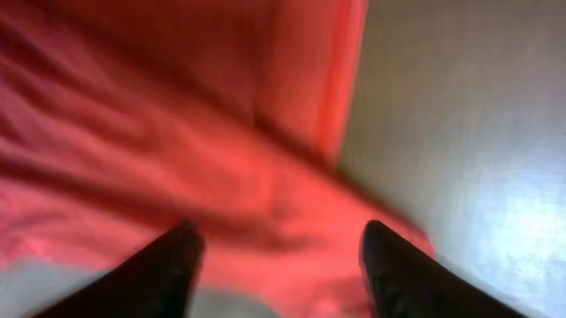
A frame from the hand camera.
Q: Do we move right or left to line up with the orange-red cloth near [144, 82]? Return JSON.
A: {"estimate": "left"}
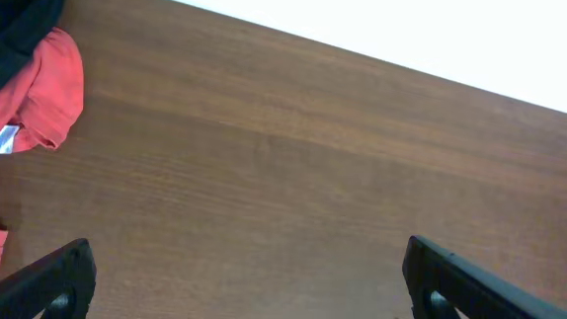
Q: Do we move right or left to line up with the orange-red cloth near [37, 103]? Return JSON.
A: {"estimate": "left"}
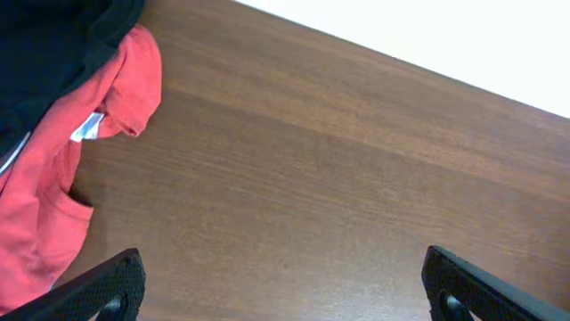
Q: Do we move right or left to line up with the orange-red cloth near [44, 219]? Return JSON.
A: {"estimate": "left"}
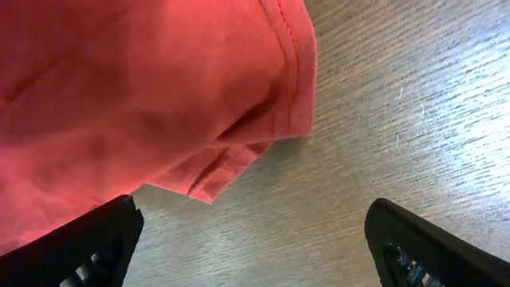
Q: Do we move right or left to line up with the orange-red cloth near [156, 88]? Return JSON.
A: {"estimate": "left"}
